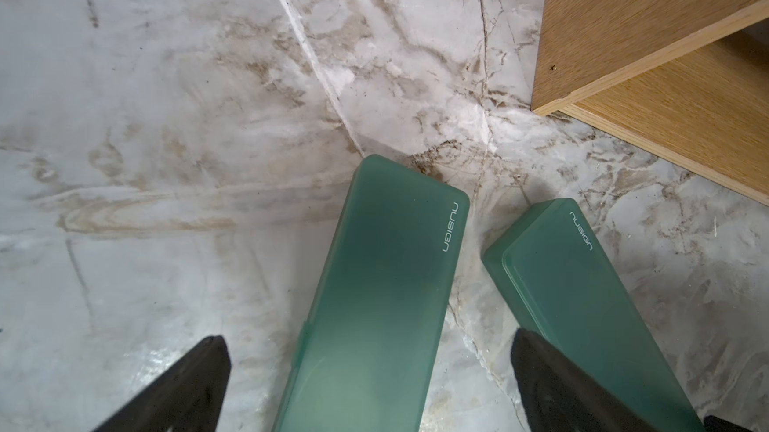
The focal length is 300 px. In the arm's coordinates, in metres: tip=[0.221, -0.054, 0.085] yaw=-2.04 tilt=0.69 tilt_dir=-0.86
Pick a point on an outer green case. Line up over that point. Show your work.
Outer green case: pixel (362, 363)
Going straight down, the gripper lands at: (340, 310)
Gap right in the picture ~ 0.011 m
Gap up in the picture ~ -0.024 m
Picture right, in the arm's axes = (cos(yaw), sin(yaw)) = (cos(-2.04), sin(-2.04)) = (-0.452, -0.892)
Picture up, in the arm's axes = (-sin(yaw), cos(yaw)) = (0.892, -0.452)
Move = gap right * picture right + gap up * picture up = 0.011 * (-0.452, -0.892) + (-0.024) * (0.892, -0.452) = (-0.026, 0.001) m
Goal = tip + move = (0.221, -0.054) + (-0.026, 0.001) = (0.195, -0.053) m
Distance to move = sqrt((-0.026)**2 + 0.001**2) = 0.026 m
Already lined up (within 0.02 m)? 0.026 >= 0.02, so no
